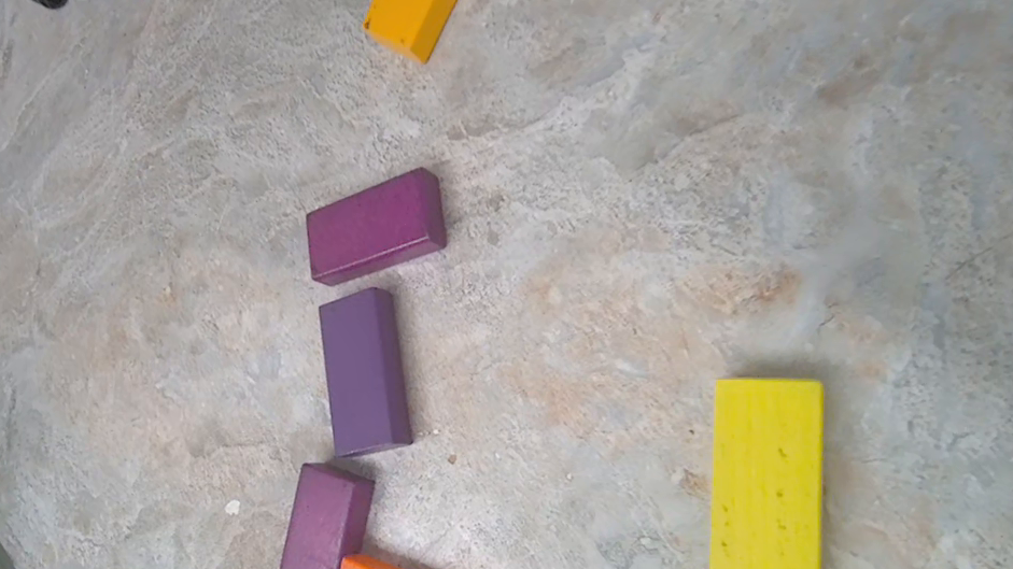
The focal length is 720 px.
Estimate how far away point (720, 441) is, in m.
0.22
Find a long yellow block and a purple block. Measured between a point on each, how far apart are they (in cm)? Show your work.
Long yellow block: pixel (764, 441), depth ~ 21.6 cm
Purple block: pixel (384, 226), depth ~ 30.1 cm
Offset across the image ~ 13.8 cm
Depth offset = 30.1 - 21.6 = 8.5 cm
Total distance = sqrt(offset across the image**2 + depth offset**2) = sqrt(13.8**2 + 8.5**2) = 16.2 cm
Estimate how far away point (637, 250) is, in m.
0.26
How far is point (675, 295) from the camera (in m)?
0.25
